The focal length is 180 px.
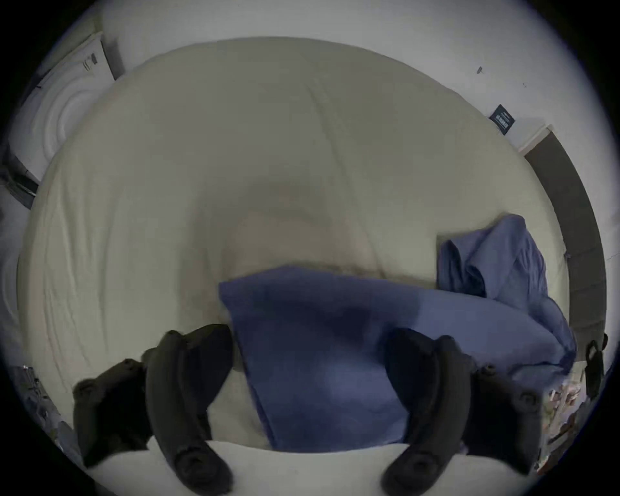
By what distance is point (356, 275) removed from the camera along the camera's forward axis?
0.11 m

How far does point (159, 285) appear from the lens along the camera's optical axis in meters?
0.09

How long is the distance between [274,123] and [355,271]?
0.455 feet

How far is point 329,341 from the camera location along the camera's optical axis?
0.09 meters

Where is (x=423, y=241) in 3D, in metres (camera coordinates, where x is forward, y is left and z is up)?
(0.121, -0.085, 0.006)

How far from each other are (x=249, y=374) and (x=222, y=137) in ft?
0.57

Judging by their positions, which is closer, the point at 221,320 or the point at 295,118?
the point at 221,320

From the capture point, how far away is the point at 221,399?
0.266 feet

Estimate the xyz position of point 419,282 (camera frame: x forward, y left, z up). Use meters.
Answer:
(0.112, -0.076, -0.023)

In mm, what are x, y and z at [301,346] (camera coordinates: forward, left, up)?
(91, 5, -53)

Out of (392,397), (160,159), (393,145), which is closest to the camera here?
(392,397)

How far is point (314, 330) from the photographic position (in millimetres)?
94

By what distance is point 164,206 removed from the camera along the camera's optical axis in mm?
102

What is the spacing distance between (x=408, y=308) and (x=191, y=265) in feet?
0.44

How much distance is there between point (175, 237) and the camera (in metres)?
0.10

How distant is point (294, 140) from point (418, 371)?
17.0 cm

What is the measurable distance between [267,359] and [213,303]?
4.4 centimetres

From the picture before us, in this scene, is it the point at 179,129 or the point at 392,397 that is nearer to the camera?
the point at 392,397

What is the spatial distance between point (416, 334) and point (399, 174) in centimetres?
12.4

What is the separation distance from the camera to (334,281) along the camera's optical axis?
10.1 cm

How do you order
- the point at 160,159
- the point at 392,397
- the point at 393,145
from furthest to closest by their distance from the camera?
the point at 393,145 > the point at 160,159 > the point at 392,397

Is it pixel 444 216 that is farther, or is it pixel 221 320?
pixel 444 216

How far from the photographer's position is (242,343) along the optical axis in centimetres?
9.2
